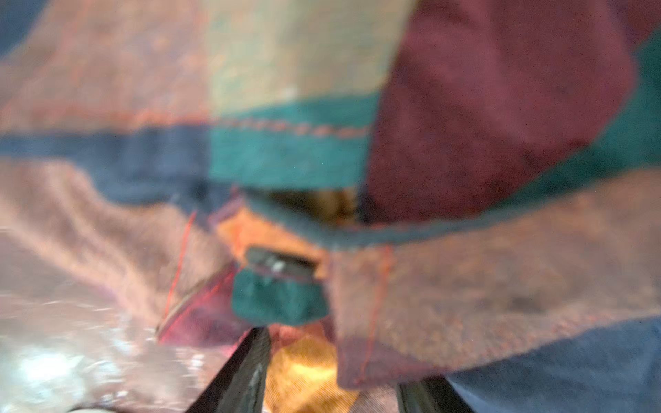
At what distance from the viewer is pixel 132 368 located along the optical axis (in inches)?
4.82

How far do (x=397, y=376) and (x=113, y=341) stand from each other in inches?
5.51

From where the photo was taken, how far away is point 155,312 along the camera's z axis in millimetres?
106

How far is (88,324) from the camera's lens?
0.12m

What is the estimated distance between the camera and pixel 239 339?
0.10 meters

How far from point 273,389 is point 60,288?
11.1 cm

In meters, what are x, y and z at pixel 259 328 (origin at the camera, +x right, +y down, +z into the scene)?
(-0.026, 0.043, 0.087)

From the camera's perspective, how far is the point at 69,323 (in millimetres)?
116

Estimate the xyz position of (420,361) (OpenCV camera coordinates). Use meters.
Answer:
(0.025, 0.040, 0.064)

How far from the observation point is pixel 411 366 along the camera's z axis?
65 mm

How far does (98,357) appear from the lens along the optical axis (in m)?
0.12

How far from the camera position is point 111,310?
111mm

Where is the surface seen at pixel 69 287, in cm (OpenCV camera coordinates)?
(-12.2, 3.6, 10.9)

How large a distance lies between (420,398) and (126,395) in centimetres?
16.1

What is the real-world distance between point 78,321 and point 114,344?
0.02 m

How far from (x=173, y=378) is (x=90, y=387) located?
0.05 metres

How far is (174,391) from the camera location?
125 mm
